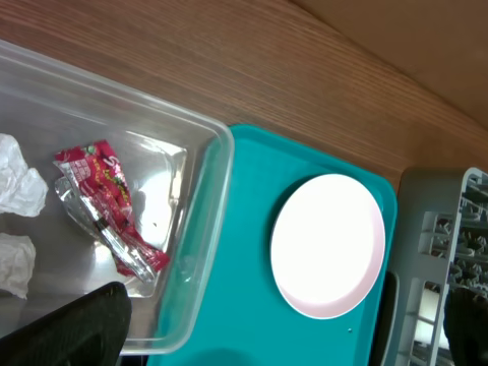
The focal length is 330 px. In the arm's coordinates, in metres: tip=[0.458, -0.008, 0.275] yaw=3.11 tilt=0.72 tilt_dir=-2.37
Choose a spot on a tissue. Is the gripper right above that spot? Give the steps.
Tissue: pixel (4, 187)
Spot straight below the gripper: (143, 223)
Error right in the image ~ -0.107 m
Error up in the image ~ 0.035 m
Image right, in the arm's axes = (cos(yaw), sin(yaw)) = (cos(3.11), sin(3.11)) = (-1.000, 0.032)
Image up, in the arm's axes = (-sin(yaw), cos(yaw)) = (-0.032, -1.000)
Move = error right * image right + error up * image up = -0.107 * (-1.000, 0.032) + 0.035 * (-0.032, -1.000) = (0.106, -0.038) m
Target = tip + move = (0.458, -0.008) + (0.106, -0.038) = (0.564, -0.046) m
Length of the move = sqrt(0.106**2 + (-0.038)**2) = 0.113 m
Lined up (within 0.02 m)? 0.113 >= 0.02, so no
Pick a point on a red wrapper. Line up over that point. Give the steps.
Red wrapper: pixel (89, 164)
Spot straight below the gripper: (143, 223)
Error right in the image ~ -0.049 m
Error up in the image ~ 0.055 m
Image right, in the arm's axes = (cos(yaw), sin(yaw)) = (cos(3.11), sin(3.11)) = (-1.000, 0.032)
Image up, in the arm's axes = (-sin(yaw), cos(yaw)) = (-0.032, -1.000)
Move = error right * image right + error up * image up = -0.049 * (-1.000, 0.032) + 0.055 * (-0.032, -1.000) = (0.047, -0.057) m
Target = tip + move = (0.458, -0.008) + (0.047, -0.057) = (0.505, -0.065) m
Length of the move = sqrt(0.047**2 + (-0.057)**2) = 0.074 m
Lined up before the move (within 0.02 m)? 0.074 >= 0.02, so no
